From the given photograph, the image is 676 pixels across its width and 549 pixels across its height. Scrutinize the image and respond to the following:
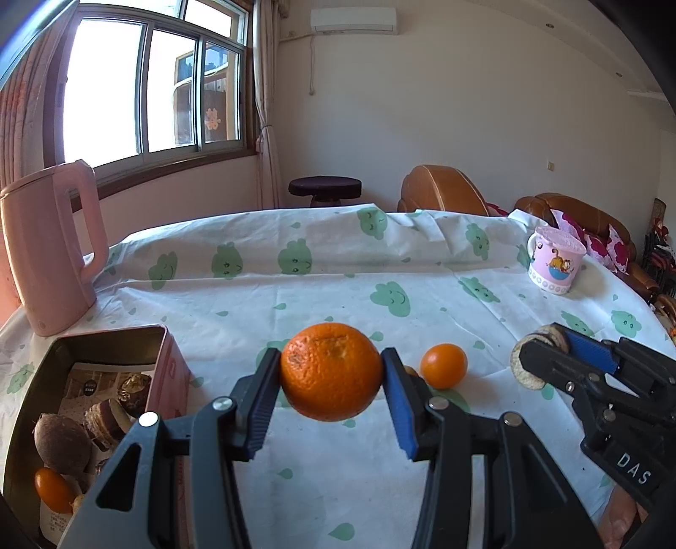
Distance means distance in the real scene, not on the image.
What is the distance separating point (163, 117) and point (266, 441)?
1.740 meters

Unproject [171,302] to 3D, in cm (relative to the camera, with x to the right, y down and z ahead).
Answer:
(-19.2, 1.6, 26.9)

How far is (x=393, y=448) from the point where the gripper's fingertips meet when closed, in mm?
81

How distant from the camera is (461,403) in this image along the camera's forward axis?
0.548 ft

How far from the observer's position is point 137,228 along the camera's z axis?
99.9cm

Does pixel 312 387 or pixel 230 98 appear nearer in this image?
pixel 312 387

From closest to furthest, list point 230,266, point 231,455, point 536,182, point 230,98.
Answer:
1. point 231,455
2. point 230,266
3. point 230,98
4. point 536,182

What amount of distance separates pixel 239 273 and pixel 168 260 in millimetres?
113

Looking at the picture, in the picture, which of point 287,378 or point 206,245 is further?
point 206,245

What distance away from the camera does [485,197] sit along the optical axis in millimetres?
2149

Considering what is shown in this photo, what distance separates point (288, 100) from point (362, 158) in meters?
0.946

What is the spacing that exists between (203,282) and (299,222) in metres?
0.155

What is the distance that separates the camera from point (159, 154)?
1.075m

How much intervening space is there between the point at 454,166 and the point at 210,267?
98.09 inches

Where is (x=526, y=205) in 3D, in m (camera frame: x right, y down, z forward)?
(1.855, -0.791, 1.831)

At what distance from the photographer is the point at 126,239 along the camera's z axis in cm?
32.4

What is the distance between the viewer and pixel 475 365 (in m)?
0.197

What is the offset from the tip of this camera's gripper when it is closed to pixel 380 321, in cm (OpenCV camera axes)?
(5.0, -0.2, 12.4)

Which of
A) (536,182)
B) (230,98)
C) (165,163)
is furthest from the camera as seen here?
(536,182)

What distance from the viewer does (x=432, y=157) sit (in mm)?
2077

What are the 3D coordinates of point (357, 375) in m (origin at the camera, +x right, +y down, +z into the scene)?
(0.011, 0.035, 0.100)

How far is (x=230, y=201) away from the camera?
5.919ft

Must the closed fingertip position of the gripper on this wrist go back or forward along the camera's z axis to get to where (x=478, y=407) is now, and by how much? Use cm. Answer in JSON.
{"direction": "forward", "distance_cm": 3.1}

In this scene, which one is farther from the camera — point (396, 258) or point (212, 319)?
point (396, 258)

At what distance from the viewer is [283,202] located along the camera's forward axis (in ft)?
7.672

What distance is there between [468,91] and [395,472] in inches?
109.74

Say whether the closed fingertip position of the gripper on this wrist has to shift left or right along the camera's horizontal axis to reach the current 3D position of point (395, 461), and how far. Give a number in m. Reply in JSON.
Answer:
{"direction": "right", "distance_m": 0.041}
